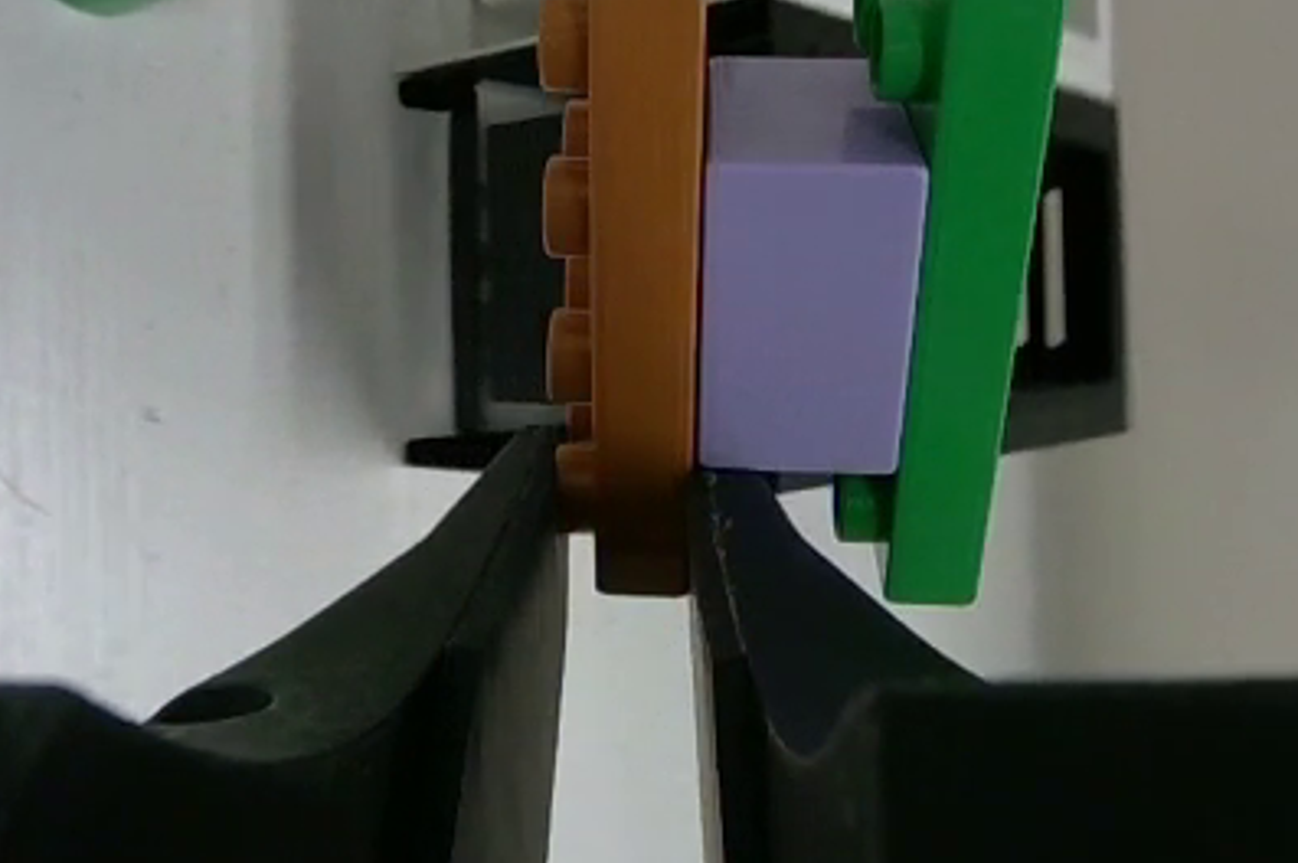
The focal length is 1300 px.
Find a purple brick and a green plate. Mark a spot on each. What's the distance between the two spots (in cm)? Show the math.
Purple brick: pixel (809, 282), depth ≈ 11.5 cm
Green plate: pixel (966, 250), depth ≈ 11.4 cm
Gap across the image ≈ 1.4 cm
Depth gap = 11.5 − 11.4 = 0.1 cm
Distance = √(gap across the image² + depth gap²) = √(1.4² + 0.1²) = 1.4 cm
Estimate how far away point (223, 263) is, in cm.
31.8
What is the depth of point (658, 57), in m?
0.11
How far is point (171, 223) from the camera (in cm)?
30.8
